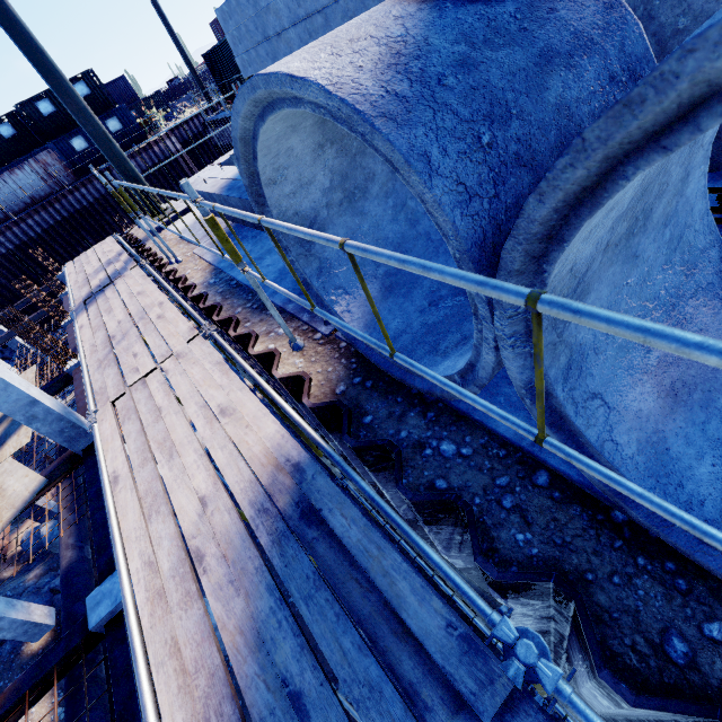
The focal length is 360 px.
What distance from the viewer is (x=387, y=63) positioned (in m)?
1.10

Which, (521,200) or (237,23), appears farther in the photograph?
(237,23)

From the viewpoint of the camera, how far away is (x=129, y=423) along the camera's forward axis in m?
3.45

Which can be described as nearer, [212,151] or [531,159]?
[531,159]

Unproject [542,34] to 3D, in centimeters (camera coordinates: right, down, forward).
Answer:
(60, -108, 120)

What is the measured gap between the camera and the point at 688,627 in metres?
1.24

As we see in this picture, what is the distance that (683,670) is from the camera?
46.8 inches

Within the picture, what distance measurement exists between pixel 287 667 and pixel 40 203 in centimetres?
3534

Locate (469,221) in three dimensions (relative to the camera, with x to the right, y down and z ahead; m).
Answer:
(0.32, -0.41, 1.07)

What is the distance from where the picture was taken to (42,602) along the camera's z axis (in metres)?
11.6

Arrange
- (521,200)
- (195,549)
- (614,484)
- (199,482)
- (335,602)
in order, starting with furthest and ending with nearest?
(199,482), (195,549), (335,602), (521,200), (614,484)

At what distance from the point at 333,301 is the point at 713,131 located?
2.01 m

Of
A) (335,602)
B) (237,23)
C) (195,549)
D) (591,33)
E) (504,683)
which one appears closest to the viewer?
(591,33)

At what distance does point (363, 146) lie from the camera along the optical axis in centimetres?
236

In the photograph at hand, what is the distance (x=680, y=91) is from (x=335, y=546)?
2107mm

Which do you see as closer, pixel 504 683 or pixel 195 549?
pixel 504 683

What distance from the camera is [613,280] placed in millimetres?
1354

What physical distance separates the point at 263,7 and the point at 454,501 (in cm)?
661

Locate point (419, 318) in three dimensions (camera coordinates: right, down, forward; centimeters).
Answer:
(41, -30, 252)

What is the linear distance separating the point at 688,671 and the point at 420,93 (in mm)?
2025

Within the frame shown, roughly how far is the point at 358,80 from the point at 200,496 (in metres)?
2.54

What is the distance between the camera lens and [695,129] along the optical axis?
57 cm

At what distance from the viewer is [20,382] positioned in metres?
8.16
